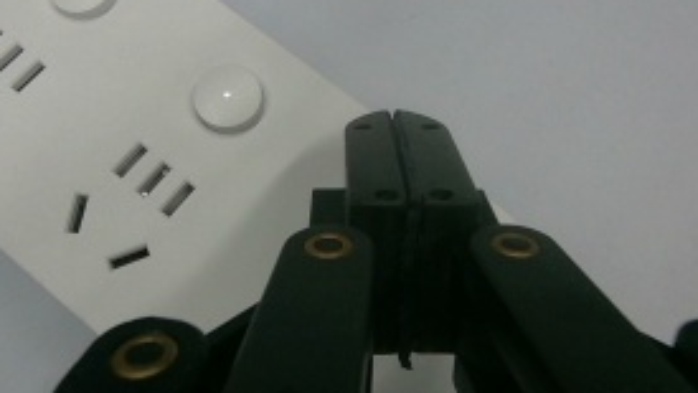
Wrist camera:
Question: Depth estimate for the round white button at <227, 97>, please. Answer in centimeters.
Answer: Around 11.4 centimeters.

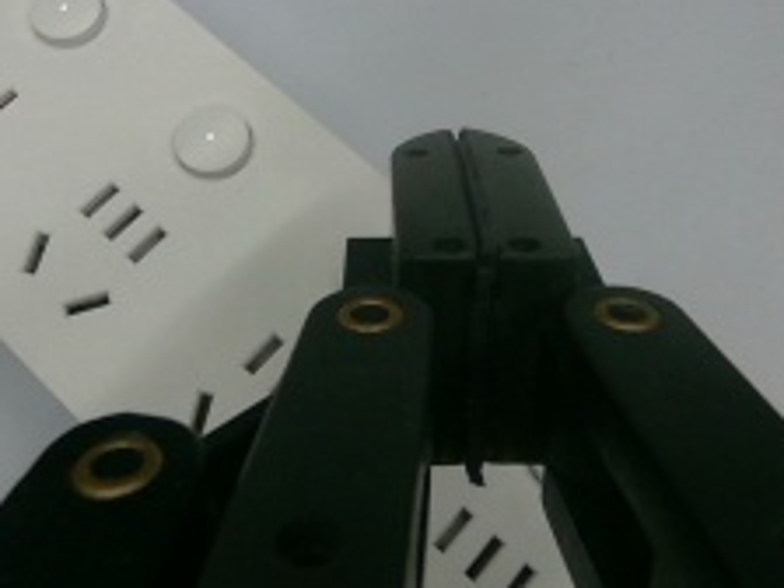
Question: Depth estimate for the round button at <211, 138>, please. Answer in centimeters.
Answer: Around 14.3 centimeters.

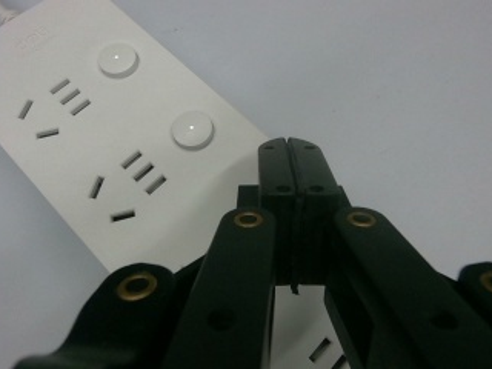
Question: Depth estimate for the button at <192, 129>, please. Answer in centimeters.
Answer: Around 11.6 centimeters.

